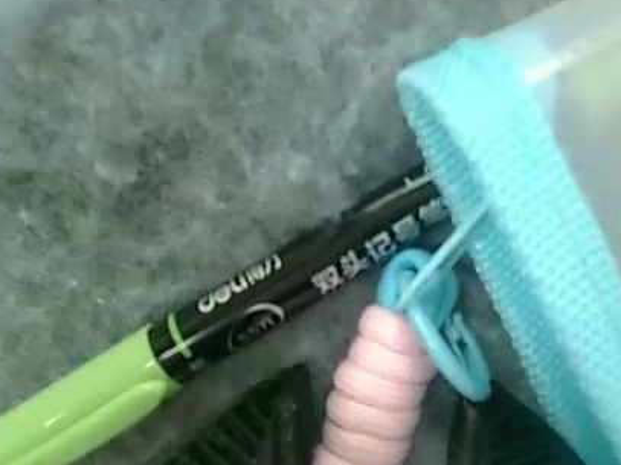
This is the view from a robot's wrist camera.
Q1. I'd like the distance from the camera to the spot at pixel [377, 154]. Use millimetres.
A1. Roughly 119mm.

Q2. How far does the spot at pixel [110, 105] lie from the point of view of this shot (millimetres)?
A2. Roughly 121mm.

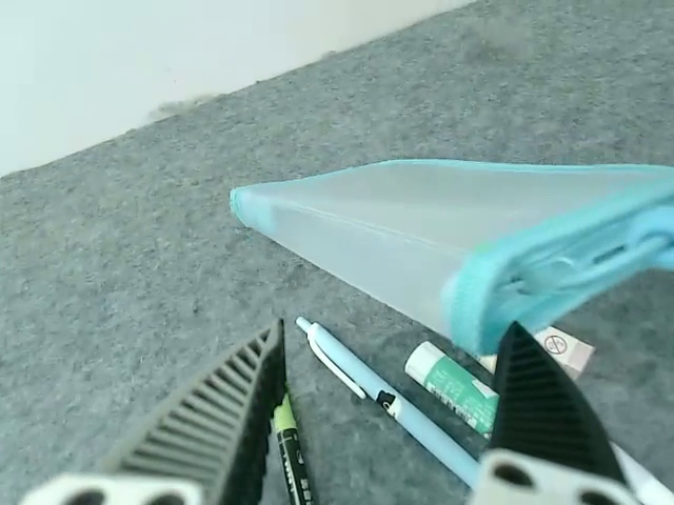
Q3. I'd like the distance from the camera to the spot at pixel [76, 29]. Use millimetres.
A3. Roughly 350mm.

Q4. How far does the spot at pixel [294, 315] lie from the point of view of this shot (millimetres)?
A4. Roughly 257mm.

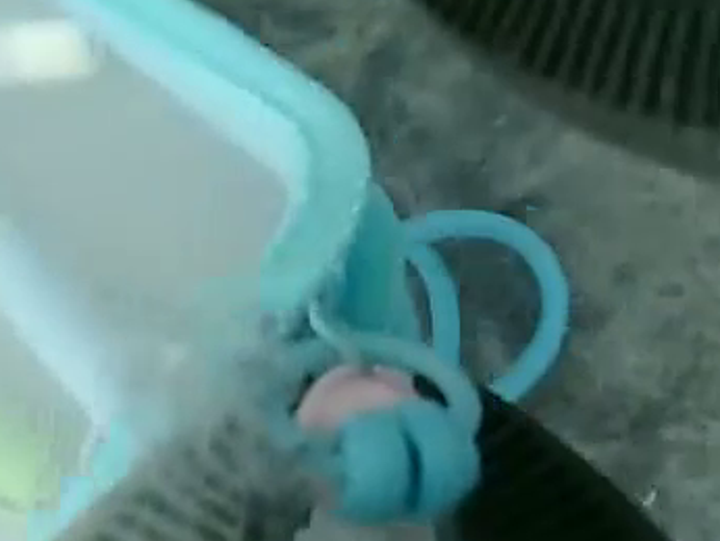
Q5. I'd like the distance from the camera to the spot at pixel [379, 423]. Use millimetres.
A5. Roughly 104mm.

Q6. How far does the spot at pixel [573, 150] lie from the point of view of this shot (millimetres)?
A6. Roughly 177mm.

